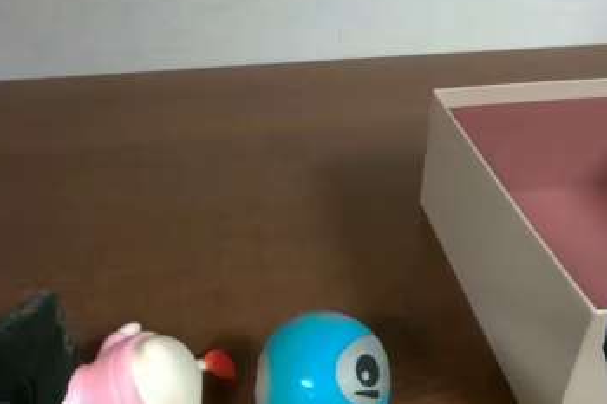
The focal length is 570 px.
**Question:** Shove the pink duck toy toward the blue ball: does it go right or left in this picture?
(a) right
(b) left
**Answer:** a

**Question:** On a slide of this picture viewed from its reverse side, which way from the blue ball is the pink duck toy, right or left?
(a) right
(b) left
**Answer:** a

